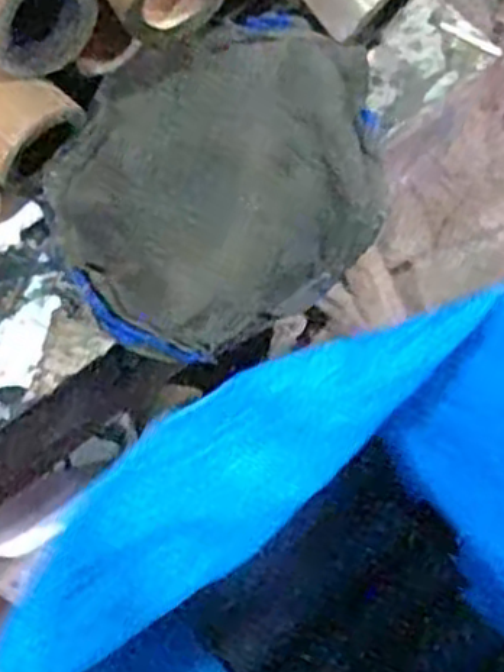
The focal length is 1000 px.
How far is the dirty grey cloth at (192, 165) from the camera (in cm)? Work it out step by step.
Edges: (209, 26), (207, 361)
True size ≈ 16.4 cm
Size in the image = sqrt((209 - 207)^2 + (361 - 26)^2) = 335 px
Distance from the camera = focal length * true size / size in the image = 1000 * 16.4 / 335 = 49.0 cm
